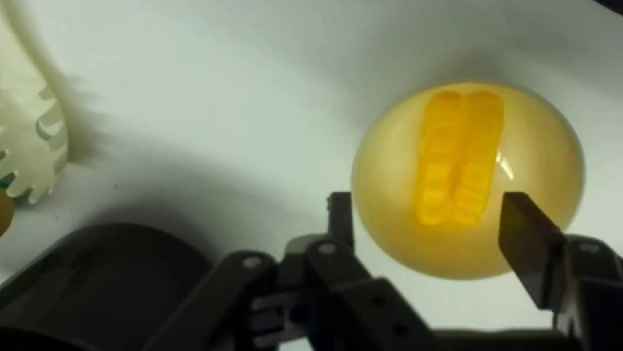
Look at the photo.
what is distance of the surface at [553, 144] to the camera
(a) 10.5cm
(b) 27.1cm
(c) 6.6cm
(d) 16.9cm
(d)
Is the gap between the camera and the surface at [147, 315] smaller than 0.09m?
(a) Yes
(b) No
(b)
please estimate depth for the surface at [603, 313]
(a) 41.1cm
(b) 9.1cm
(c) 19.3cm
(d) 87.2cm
(b)
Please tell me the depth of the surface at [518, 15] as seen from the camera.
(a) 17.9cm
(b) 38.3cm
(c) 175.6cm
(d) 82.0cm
(a)
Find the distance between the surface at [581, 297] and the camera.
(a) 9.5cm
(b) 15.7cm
(a)
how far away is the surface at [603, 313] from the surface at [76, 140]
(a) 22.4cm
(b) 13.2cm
(a)
